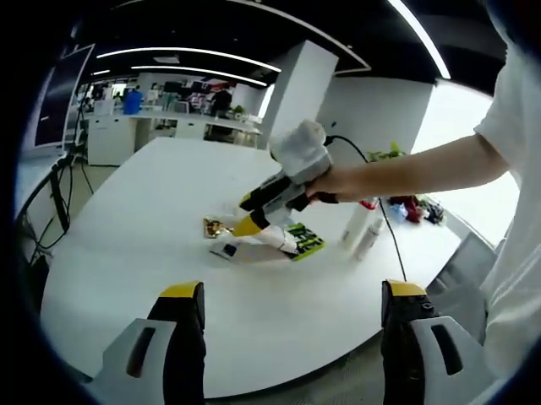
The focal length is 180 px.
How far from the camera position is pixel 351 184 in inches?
9.15

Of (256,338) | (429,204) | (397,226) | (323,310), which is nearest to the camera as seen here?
(256,338)

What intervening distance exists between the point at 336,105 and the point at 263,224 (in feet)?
11.91

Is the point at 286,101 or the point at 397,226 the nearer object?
the point at 397,226

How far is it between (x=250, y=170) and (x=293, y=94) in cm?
235.6

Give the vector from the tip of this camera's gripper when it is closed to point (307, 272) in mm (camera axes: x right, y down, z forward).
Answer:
(38, 72, 199)

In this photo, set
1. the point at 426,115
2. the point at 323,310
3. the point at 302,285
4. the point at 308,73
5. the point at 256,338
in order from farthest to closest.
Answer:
the point at 308,73, the point at 426,115, the point at 302,285, the point at 323,310, the point at 256,338

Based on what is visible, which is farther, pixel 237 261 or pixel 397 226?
pixel 397 226

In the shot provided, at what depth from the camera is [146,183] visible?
0.39 m

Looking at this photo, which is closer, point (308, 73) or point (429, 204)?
point (429, 204)

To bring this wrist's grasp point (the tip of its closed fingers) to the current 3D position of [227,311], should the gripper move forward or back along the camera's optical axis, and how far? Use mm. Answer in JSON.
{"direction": "forward", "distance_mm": 79}

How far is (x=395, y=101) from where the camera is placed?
2033 mm

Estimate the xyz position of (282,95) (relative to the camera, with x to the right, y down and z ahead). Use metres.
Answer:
(-0.093, -1.757, 2.411)

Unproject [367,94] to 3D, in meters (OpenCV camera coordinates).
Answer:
(1.381, -1.998, 2.456)

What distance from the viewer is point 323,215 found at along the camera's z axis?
568mm

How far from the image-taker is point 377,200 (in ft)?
1.29

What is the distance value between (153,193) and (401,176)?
0.52 metres

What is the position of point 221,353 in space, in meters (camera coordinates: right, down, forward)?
(-0.080, 0.172, 0.147)

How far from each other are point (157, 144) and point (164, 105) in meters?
4.89

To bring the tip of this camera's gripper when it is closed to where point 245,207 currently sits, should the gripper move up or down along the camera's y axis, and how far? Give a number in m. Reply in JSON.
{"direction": "up", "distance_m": 0.051}

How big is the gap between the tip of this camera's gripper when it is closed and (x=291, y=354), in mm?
147

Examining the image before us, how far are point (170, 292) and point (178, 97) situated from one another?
5621 mm

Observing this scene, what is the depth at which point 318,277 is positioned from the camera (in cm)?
32.0

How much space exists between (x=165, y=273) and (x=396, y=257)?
0.58 m

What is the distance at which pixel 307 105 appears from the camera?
2.60m

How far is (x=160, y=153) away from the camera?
0.59m

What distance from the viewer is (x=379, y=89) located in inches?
88.57
